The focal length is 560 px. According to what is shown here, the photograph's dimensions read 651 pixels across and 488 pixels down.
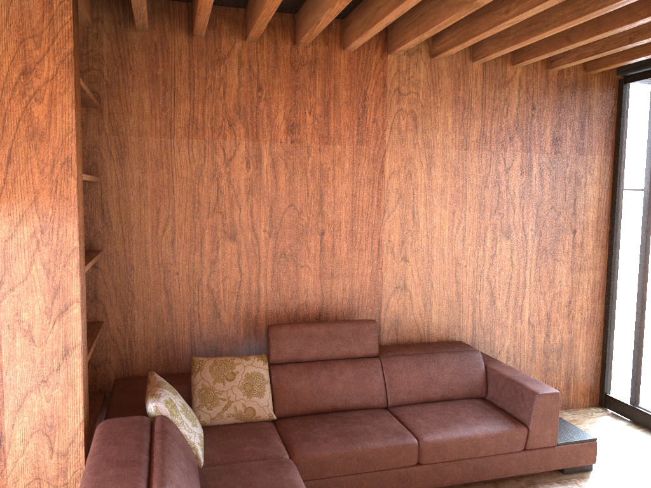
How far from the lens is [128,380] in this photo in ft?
9.76

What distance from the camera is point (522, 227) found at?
12.1 ft

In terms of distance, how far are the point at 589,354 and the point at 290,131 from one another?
259 cm

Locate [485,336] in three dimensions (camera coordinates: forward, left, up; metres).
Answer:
(3.68, -0.98, -0.58)

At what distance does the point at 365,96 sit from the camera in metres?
3.29

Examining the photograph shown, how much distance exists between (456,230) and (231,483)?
6.71ft

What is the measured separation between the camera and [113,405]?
8.63ft

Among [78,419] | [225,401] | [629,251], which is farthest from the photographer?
[629,251]

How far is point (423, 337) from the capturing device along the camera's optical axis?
355cm

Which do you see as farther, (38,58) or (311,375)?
(311,375)

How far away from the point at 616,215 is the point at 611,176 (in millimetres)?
268

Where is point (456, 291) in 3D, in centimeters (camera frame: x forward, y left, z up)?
(359, -78, -29)

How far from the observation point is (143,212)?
3.00m

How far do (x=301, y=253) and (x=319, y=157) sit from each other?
1.85 ft

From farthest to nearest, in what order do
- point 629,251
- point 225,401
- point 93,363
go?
point 629,251
point 93,363
point 225,401

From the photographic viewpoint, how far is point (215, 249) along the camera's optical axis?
3.13 m

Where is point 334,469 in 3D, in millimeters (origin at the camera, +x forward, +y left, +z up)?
(2588, 3, -1023)

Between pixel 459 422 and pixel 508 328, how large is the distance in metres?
1.05

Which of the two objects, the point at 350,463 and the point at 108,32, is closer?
the point at 350,463

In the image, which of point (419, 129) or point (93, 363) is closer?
point (93, 363)

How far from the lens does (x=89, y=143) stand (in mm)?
2894

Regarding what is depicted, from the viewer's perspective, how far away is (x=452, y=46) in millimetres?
3141

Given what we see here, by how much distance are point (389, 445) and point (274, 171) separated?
1577 millimetres
